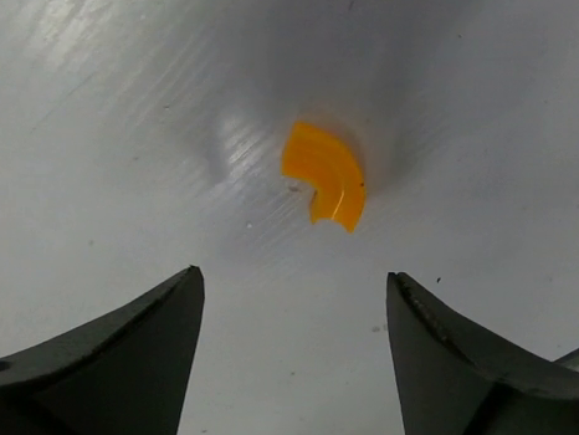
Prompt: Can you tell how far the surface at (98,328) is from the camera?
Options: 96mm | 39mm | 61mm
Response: 96mm

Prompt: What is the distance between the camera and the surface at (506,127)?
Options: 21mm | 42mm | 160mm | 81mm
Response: 160mm

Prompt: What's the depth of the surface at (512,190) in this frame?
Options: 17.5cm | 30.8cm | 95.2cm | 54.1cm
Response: 17.5cm

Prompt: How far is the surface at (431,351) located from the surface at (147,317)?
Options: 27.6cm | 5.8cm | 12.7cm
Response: 5.8cm

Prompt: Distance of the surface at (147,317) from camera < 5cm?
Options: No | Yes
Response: No

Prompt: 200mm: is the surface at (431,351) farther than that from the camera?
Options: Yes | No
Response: No

